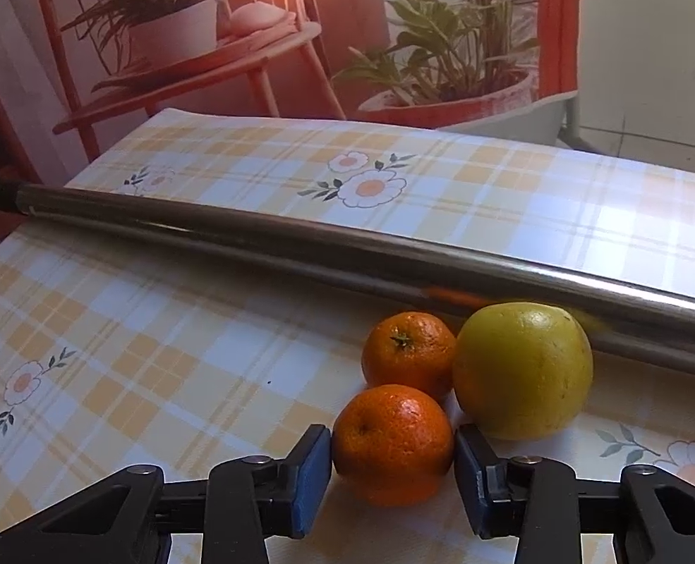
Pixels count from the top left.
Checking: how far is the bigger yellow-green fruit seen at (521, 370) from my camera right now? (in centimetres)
14.5 centimetres

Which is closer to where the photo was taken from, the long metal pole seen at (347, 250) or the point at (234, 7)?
the long metal pole seen at (347, 250)

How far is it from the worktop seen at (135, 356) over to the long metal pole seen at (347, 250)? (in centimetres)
11.9 centimetres

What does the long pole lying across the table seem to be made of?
It seems to be made of shiny metal.

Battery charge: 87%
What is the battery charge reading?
The battery charge is 87%.

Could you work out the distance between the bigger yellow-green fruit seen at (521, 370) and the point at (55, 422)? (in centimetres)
21.7 centimetres

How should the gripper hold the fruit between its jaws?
Gently, without squeezing hard.

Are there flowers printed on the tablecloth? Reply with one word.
Yes

